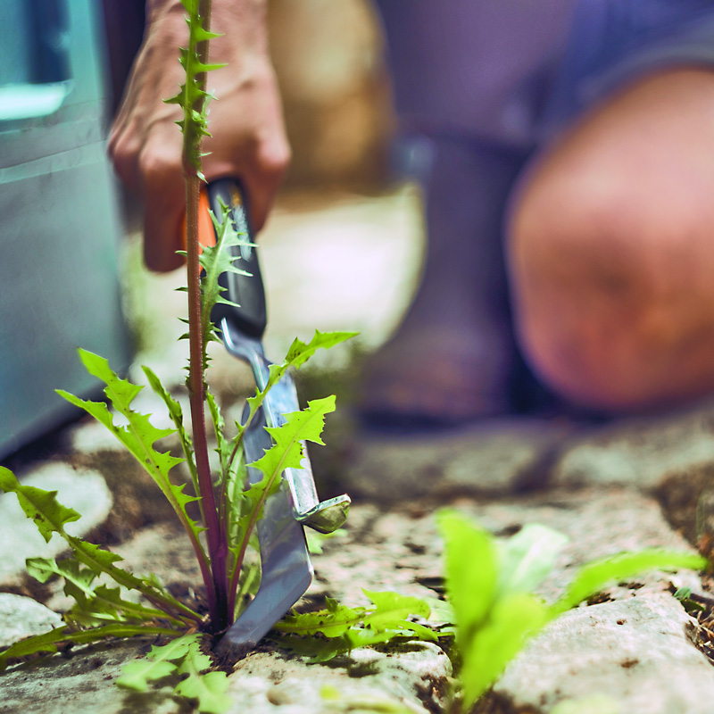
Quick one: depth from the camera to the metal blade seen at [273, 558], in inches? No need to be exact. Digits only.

22

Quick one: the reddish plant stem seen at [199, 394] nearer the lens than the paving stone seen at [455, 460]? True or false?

True

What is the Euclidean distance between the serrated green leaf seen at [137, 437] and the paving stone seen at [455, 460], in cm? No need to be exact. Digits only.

41

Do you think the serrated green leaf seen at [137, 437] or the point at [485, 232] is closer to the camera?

serrated green leaf seen at [137, 437]

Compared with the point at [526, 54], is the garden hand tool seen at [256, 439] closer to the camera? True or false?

True

